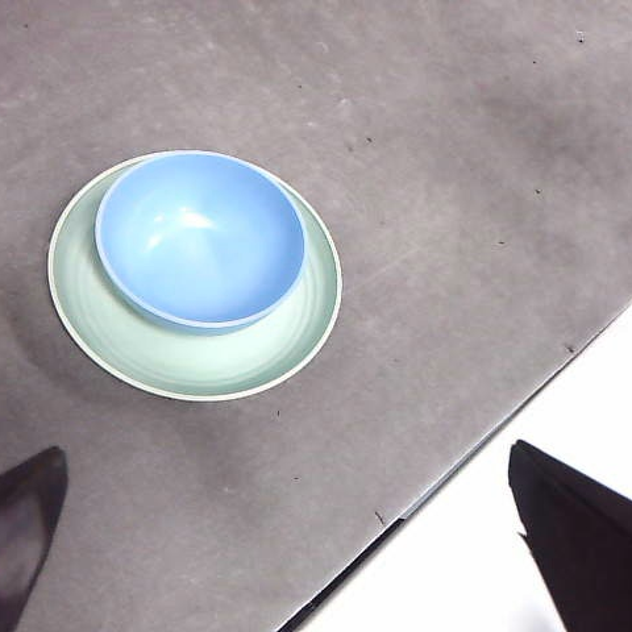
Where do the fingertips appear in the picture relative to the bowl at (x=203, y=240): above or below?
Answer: The fingertips appear below the bowl at (x=203, y=240) in the picture.
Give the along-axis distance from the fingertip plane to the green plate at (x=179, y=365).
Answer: Approx. 10.0 in.
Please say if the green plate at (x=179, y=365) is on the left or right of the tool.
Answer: Left, I think.
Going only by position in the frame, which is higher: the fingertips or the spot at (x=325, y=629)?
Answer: The fingertips are higher in the frame.
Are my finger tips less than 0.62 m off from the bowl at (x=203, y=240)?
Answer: yes
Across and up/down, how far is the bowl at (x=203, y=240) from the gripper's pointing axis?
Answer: To center the bowl at (x=203, y=240) on the tool axis, the gripper moves 2.6 in to the left and 1.2 in down.
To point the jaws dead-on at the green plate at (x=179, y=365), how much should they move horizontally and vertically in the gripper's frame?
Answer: It's 2.9 in to the left and 3.9 in down.
